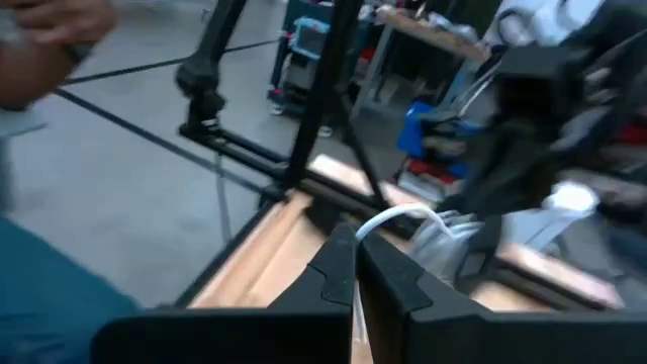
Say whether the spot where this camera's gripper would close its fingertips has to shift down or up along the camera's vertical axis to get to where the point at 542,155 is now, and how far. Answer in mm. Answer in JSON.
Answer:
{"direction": "up", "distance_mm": 39}

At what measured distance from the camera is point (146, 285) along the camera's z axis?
1226 millimetres

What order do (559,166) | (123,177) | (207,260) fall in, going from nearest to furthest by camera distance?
(559,166) → (207,260) → (123,177)

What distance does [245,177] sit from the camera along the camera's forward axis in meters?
1.91

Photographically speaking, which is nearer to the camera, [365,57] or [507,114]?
[507,114]

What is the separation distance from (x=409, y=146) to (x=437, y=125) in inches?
69.66

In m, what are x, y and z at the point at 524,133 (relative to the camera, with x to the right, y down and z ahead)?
(0.154, -0.039, 0.252)

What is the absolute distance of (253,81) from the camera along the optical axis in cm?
309.1

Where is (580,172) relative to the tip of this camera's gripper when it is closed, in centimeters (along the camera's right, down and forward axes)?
(17.5, -2.7, 12.7)

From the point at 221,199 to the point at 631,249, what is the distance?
2.07 metres

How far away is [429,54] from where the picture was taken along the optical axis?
304.1cm

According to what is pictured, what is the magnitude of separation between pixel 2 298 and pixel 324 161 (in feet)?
2.05

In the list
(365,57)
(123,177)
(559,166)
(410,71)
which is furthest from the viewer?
(410,71)

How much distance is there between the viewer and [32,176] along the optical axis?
145.8 centimetres

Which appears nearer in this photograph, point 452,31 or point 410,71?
point 452,31

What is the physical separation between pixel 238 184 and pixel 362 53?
4.458 feet

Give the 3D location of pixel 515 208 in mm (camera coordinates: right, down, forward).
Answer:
(147, 19, 252)

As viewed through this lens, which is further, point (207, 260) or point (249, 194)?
point (249, 194)

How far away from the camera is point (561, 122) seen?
0.814 feet

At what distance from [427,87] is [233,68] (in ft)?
6.21

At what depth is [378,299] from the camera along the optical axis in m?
0.08

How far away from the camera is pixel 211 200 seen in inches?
66.23

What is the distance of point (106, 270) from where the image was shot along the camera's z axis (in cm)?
122.6

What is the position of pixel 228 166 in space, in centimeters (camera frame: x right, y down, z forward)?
(-57.2, -10.4, 194.8)

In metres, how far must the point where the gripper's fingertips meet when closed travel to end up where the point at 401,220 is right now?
0.58

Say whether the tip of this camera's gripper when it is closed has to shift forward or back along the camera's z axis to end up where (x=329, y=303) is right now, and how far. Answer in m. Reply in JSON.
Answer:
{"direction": "back", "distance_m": 0.050}

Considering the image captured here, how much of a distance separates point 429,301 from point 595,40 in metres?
0.29
